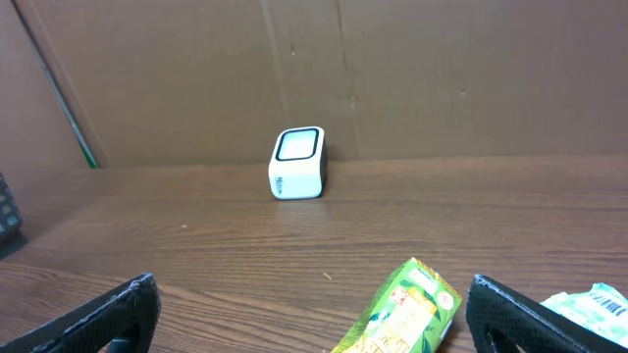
Prompt: Could you estimate how far the green carton at (407, 314) is from the camera? Roughly is fine.
Response: 0.25 m

Prompt: The spot at pixel (94, 97) closer than the spot at pixel (150, 41)? (Y/N)
Response: N

Prompt: Does the spot at pixel (352, 106) lie farther from the camera than the spot at pixel (352, 198)? (Y/N)
Response: Y

Prompt: How far apart, point to point, are the spot at pixel (150, 41) and the green carton at (407, 314)? Roughly is fine.
Response: 0.76 m

Prompt: Range to the spot at pixel (278, 75)? Roughly is fine.
Response: 0.64 m

Prompt: Depth to the spot at pixel (310, 287), please. Roughly is fine.
Response: 0.35 m

